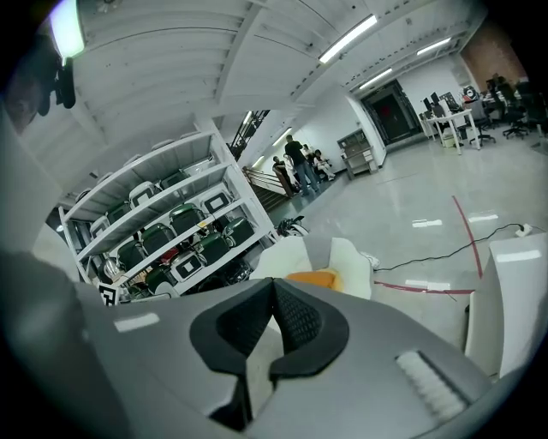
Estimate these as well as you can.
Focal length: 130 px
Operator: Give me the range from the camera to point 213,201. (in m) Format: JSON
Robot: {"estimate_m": 1.266}
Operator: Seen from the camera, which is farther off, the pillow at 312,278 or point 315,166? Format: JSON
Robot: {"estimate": "point 315,166"}
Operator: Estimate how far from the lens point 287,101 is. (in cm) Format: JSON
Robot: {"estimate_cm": 271.2}
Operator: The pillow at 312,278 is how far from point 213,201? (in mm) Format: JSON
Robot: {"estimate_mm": 1152}
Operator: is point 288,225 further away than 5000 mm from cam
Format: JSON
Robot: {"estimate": false}
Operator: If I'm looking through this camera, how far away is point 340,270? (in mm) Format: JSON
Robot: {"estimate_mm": 820}
